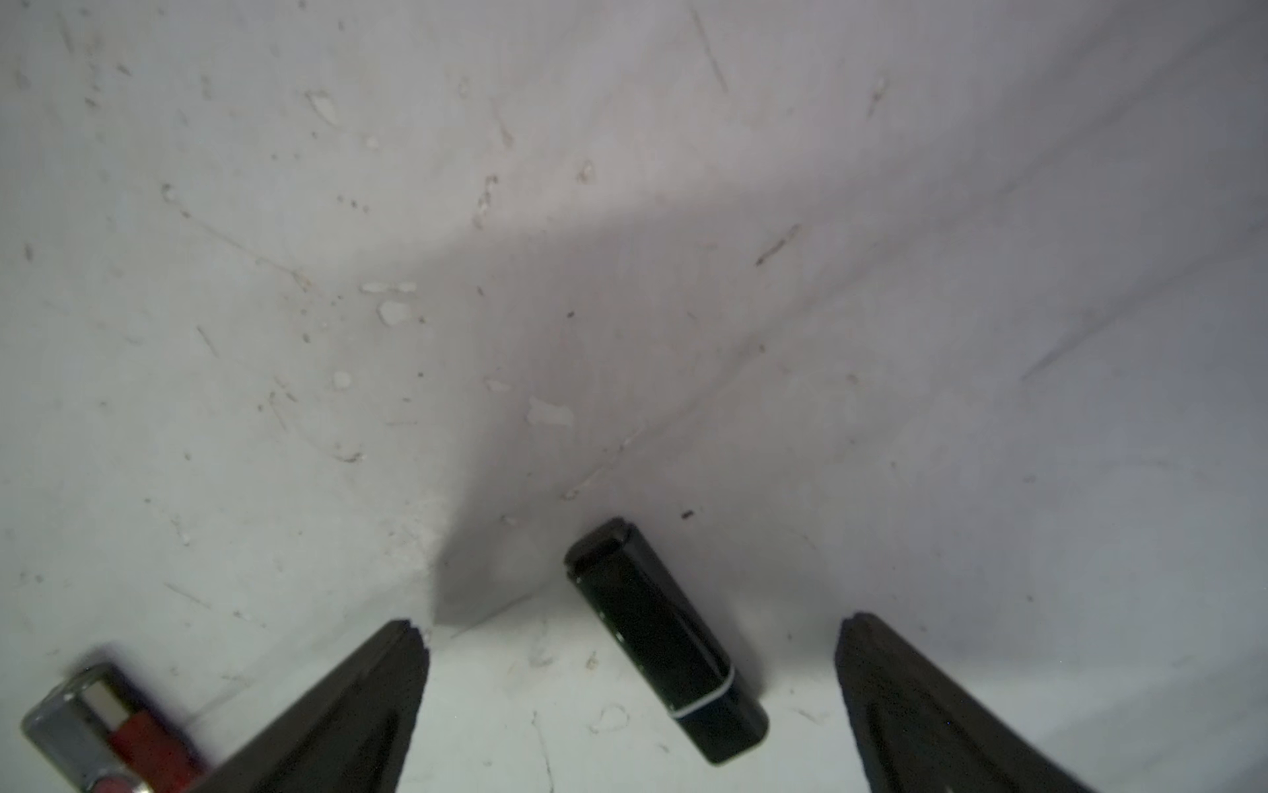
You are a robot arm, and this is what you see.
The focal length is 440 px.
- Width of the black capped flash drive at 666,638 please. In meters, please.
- Around 0.017 m
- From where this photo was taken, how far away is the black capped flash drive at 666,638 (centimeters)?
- Around 9.2 cm
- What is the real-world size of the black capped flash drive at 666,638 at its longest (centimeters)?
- Around 5.8 cm
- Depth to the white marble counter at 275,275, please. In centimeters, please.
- Around 8.9 cm
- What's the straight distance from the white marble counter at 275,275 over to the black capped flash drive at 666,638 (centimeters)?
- Around 10.5 cm
